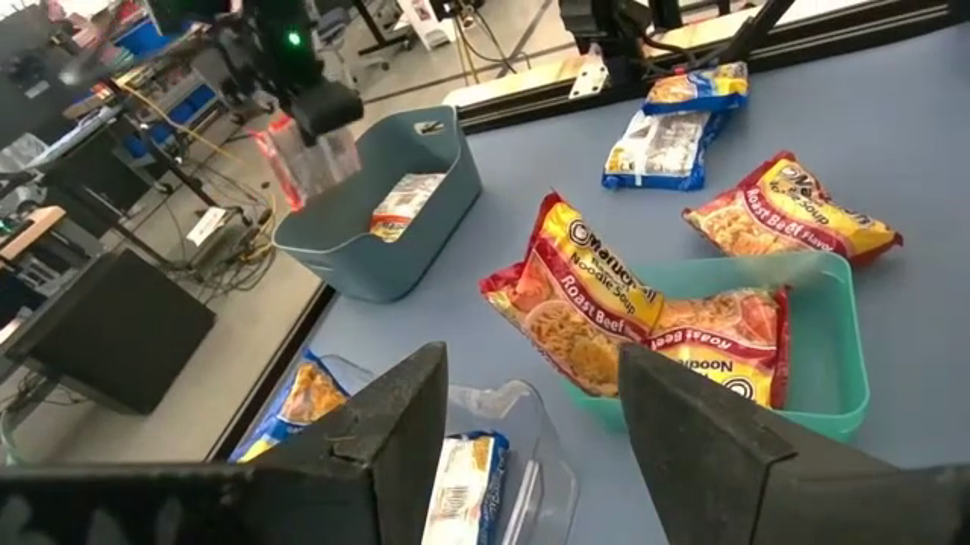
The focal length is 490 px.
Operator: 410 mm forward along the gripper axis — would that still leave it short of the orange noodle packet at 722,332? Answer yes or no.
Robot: No
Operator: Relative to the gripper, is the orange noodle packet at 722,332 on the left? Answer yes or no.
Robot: No
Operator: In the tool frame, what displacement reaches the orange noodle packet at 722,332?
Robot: Right 160 mm, down 106 mm and forward 229 mm
